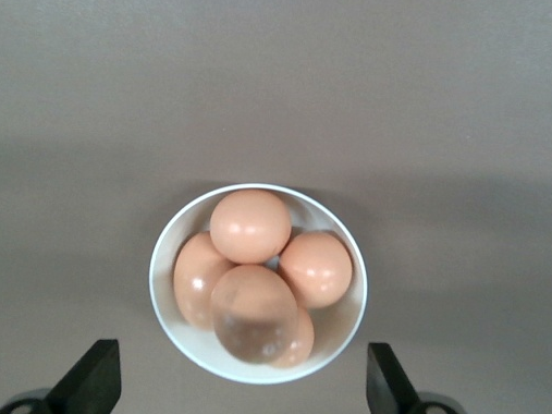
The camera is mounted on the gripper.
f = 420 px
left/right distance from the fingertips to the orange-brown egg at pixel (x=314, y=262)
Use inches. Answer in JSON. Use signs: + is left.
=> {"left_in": -1.3}
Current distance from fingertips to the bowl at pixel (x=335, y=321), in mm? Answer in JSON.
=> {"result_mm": 93}
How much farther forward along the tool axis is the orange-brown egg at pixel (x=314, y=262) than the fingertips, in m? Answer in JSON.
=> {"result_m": 0.063}
